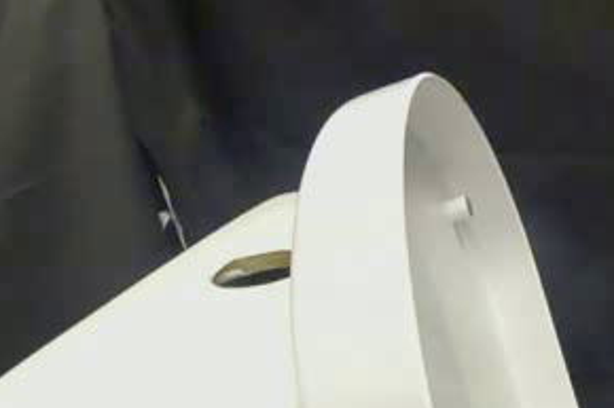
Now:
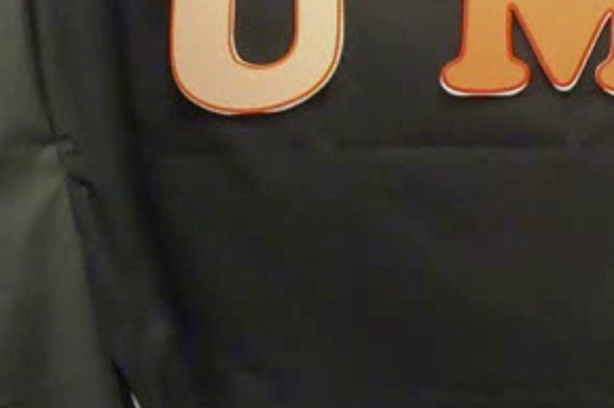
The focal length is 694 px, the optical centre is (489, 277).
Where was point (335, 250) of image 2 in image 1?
[389, 11]
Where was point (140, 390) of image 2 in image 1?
[169, 174]
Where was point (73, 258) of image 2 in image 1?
[98, 37]
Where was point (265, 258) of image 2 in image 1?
[311, 24]
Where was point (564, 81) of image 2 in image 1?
out of view
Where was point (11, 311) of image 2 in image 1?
[29, 93]
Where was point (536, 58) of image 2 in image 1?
out of view
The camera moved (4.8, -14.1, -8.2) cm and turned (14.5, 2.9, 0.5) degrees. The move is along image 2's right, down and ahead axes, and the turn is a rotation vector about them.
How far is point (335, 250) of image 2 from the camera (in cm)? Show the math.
Match in image 1: (389, 11)
Lens distortion: too large to triangulate
Depth ≈ 104.8 cm
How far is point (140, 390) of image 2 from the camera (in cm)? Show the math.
Match in image 1: (169, 174)
Lens distortion: too large to triangulate
Depth ≈ 104.5 cm
